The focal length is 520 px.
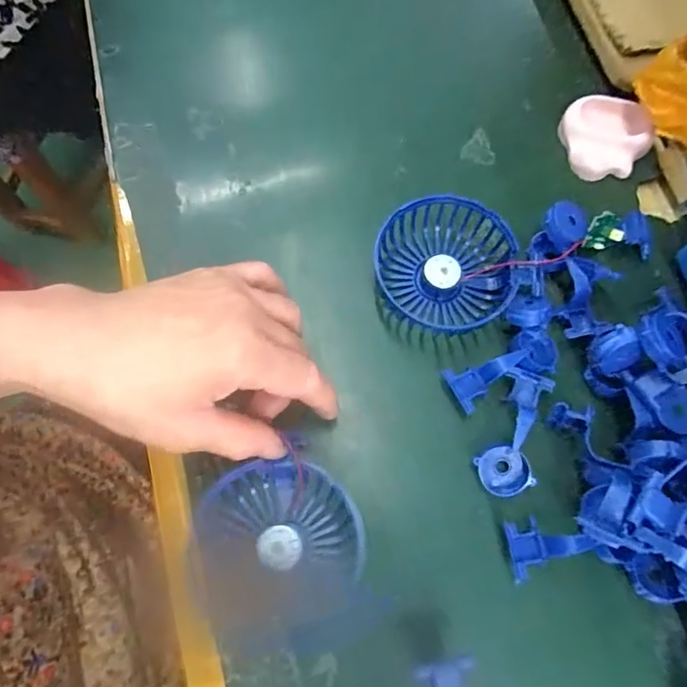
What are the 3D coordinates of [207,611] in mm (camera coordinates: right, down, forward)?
(-75, 148, 287)

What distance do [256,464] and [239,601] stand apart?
0.078 metres

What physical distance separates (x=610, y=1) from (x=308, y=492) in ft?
1.363

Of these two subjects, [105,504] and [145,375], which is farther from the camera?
[105,504]

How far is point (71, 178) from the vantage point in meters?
1.051

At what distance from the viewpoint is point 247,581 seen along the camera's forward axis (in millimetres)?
292

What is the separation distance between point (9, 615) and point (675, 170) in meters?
0.480

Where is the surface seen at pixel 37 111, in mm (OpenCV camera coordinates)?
(-422, -320, 715)

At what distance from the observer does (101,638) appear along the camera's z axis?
12.24 inches

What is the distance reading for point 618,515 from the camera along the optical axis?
258 millimetres

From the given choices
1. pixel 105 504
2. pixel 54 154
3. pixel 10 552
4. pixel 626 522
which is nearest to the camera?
pixel 626 522

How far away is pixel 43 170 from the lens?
1.028 meters

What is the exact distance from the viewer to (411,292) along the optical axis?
1.129ft

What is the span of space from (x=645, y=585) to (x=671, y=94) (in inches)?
11.72

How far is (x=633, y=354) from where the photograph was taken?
299 millimetres

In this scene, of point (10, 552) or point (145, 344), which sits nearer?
point (145, 344)

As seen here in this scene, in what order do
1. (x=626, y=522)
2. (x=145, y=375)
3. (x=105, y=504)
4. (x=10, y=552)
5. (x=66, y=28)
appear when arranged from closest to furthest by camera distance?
(x=145, y=375), (x=626, y=522), (x=10, y=552), (x=105, y=504), (x=66, y=28)

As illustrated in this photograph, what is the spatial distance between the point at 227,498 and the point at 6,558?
0.121 m

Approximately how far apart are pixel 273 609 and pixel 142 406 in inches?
5.69

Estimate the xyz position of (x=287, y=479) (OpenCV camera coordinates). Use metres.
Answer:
(-0.033, 0.080, 0.303)

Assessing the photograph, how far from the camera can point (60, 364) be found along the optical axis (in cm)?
22.0

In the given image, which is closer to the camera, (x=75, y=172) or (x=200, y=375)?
(x=200, y=375)

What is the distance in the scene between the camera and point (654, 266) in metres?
0.360
